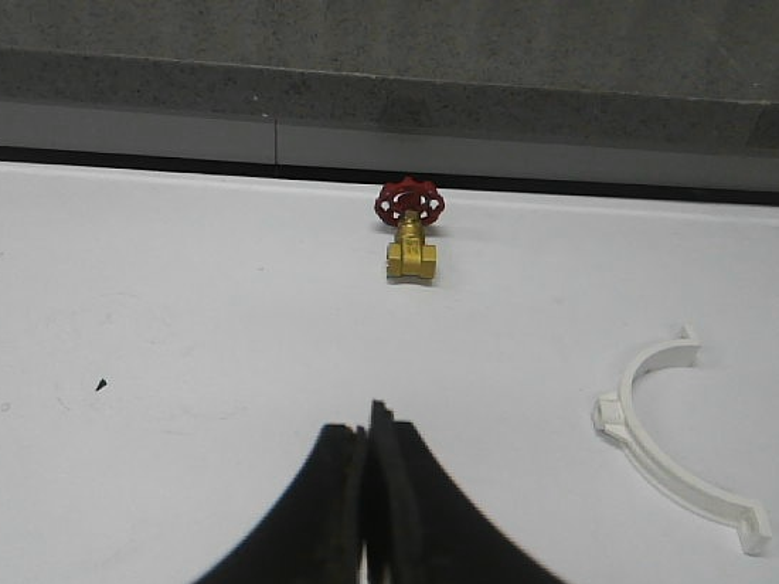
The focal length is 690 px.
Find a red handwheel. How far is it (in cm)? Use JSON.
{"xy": [410, 194], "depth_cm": 51.1}
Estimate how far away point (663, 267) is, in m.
0.526
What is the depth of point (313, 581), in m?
0.072
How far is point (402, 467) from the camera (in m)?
0.105
